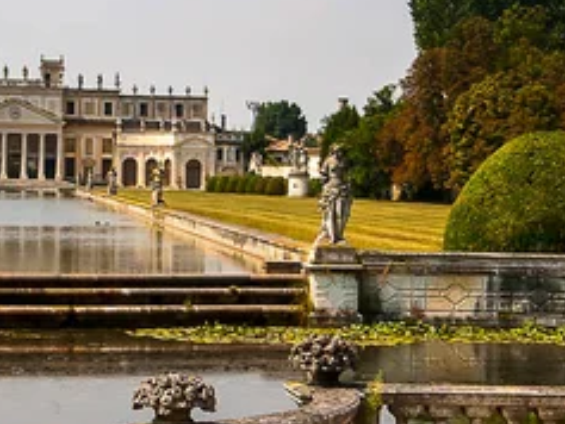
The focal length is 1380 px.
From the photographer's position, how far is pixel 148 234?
39.0 m

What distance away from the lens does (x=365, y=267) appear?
1924cm

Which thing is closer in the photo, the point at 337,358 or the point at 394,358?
the point at 337,358

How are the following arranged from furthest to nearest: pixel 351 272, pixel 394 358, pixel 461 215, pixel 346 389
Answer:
1. pixel 461 215
2. pixel 351 272
3. pixel 394 358
4. pixel 346 389

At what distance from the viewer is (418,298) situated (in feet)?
63.8

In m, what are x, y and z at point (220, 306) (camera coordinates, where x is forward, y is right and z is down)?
(18.95, -0.85, 1.29)

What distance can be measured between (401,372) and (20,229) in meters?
26.7

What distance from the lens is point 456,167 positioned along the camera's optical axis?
63.4 meters

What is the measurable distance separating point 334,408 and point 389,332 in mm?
10950

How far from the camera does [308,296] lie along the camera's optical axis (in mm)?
19266

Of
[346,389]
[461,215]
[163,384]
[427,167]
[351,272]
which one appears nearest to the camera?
[163,384]

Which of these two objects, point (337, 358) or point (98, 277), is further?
point (98, 277)

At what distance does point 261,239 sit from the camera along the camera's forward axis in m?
28.2

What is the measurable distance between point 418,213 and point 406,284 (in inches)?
1245

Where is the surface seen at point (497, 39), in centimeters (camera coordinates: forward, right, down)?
(7786, 1195, -965)

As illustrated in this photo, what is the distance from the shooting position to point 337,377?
27.0 ft

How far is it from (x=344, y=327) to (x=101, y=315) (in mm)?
3284

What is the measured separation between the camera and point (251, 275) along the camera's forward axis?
21225mm

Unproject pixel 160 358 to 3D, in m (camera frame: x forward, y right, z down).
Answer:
(15.61, -1.38, 1.66)

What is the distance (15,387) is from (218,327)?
5.36 meters

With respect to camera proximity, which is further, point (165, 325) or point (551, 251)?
point (551, 251)

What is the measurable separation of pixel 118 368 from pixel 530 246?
30.3 feet

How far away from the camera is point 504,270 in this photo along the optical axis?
63.9 ft
